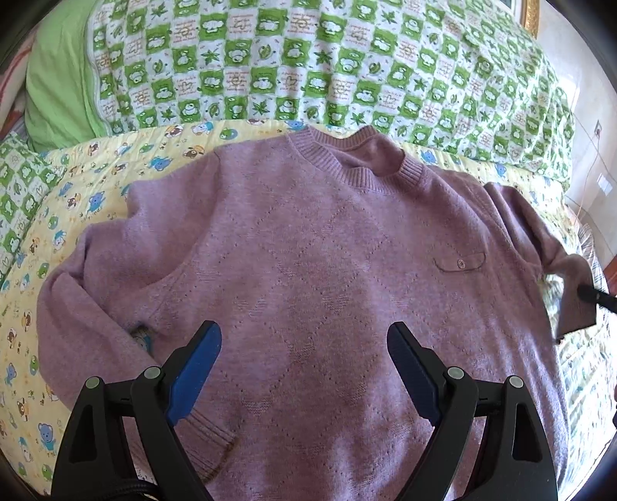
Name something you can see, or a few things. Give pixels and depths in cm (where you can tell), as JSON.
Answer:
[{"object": "yellow cartoon-print quilt", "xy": [77, 193]}, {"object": "green-and-white checked blanket", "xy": [309, 66], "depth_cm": 24.8}, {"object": "sleeve", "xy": [570, 278]}, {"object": "mauve knit sweater", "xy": [316, 262], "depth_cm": 21.4}, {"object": "plain green pillow", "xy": [58, 89]}]

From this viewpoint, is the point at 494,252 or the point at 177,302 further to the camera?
the point at 494,252

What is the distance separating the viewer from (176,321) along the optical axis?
16.9 centimetres

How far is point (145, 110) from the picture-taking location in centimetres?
26.6

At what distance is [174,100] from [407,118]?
1.224ft

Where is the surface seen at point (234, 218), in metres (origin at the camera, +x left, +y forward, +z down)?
(0.066, 0.220, -0.038)

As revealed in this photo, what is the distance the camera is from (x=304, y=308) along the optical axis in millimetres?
194

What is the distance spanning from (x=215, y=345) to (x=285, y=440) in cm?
10.0

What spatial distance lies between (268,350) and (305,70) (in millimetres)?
341

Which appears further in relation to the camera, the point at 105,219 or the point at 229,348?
the point at 105,219

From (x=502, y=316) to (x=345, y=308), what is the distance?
0.20m

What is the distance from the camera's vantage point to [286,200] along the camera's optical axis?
9.45 inches

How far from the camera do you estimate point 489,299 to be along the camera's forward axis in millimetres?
213

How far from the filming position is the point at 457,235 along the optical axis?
0.803ft

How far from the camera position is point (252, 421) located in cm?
14.0

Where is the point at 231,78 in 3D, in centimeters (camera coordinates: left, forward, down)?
(10.3, 25.7, -25.8)

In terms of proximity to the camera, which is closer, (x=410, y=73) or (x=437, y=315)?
(x=437, y=315)

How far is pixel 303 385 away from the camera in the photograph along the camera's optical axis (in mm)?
161
